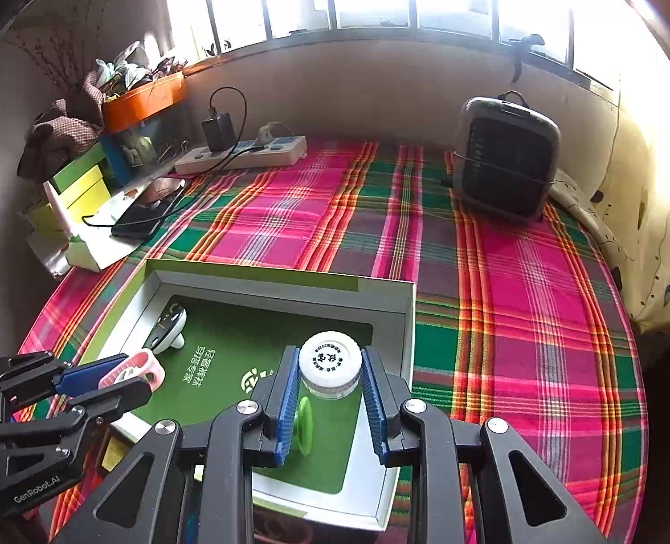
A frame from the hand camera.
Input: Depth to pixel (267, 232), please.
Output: approximately 279 mm
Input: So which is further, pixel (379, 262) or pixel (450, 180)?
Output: pixel (450, 180)
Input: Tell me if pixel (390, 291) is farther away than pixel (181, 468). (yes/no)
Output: yes
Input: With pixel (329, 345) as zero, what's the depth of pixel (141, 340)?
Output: approximately 78 mm
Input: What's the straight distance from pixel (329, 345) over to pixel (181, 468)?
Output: approximately 77 mm
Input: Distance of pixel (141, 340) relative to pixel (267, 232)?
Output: approximately 166 mm
